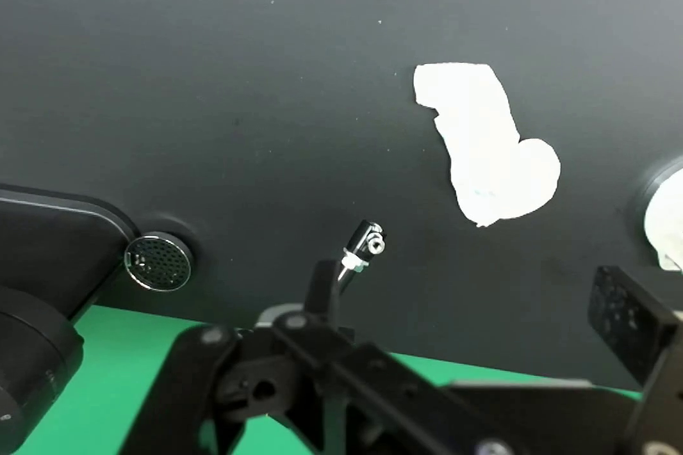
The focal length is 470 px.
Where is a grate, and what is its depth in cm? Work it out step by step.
Location: (159, 260)
Opposite edges: (123, 258), (190, 264)
Span in pixels = √((190 - 123)² + (264 - 258)²) = 67 px
Actual span ≈ 9.0 cm
Depth = focal length × actual span / span in pixels = 470 × 9.0 / 67 = 63.1 cm
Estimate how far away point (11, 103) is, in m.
0.579
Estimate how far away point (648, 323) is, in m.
0.128
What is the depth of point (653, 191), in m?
0.627
